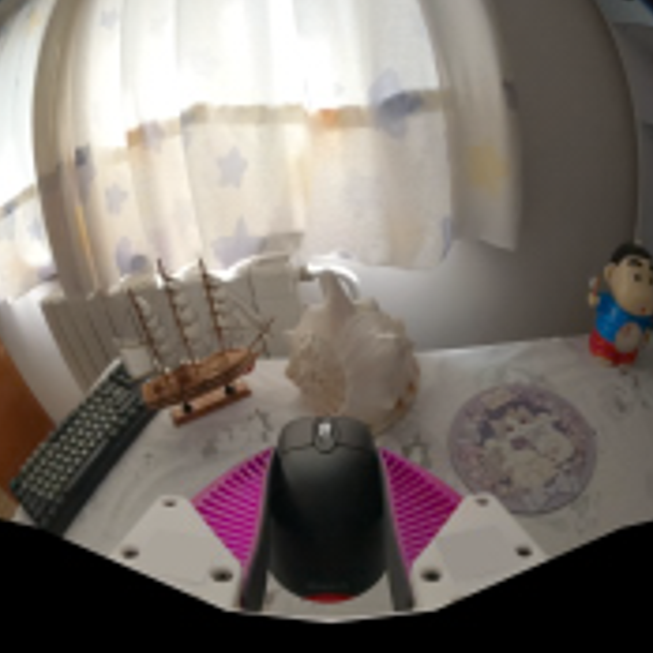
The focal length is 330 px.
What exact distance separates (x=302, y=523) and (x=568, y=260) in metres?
0.877

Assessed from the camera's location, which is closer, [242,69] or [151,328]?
[151,328]

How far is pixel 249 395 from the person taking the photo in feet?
1.601

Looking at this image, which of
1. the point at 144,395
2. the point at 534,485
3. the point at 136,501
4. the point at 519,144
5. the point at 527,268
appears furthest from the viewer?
the point at 527,268

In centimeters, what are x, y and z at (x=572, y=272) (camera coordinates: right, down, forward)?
(64.7, -14.3, 67.6)

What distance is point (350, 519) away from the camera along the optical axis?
0.108 meters

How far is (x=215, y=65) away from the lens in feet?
1.535

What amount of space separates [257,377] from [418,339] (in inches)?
18.29

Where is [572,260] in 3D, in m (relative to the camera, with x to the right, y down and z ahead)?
(0.638, -0.171, 0.662)

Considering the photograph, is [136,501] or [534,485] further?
[136,501]

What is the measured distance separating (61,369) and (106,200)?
0.913m

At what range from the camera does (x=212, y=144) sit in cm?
53.1

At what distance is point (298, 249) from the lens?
2.274 ft

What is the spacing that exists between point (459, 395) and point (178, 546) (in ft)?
1.457

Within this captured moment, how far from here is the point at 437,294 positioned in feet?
2.493

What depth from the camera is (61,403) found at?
1155 mm

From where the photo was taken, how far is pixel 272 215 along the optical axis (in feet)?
2.242

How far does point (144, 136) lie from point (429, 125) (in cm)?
55.0

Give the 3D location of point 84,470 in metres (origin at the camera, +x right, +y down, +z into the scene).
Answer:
(-0.327, 0.195, 0.315)

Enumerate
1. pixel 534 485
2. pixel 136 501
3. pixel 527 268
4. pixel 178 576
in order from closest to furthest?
pixel 178 576 → pixel 534 485 → pixel 136 501 → pixel 527 268

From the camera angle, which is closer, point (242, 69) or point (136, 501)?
point (136, 501)

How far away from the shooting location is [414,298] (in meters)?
0.772

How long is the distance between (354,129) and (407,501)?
575mm
